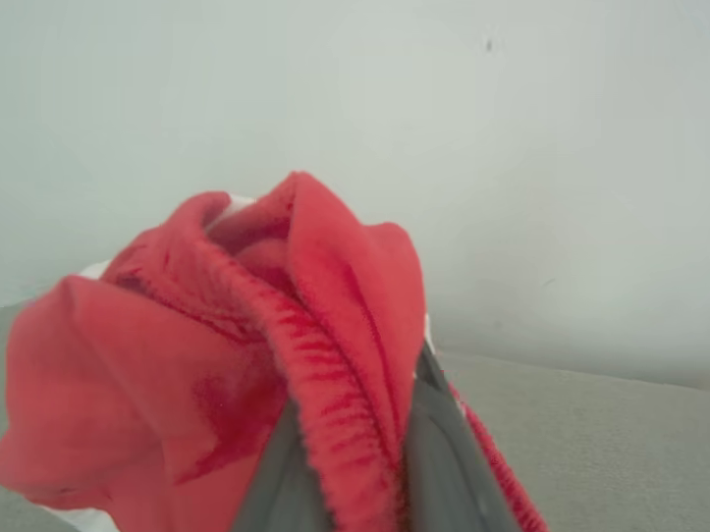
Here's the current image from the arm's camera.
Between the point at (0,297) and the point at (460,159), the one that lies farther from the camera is the point at (0,297).
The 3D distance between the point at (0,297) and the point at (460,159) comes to 56.2 cm.
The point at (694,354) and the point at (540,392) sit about 41.2 cm from each other.
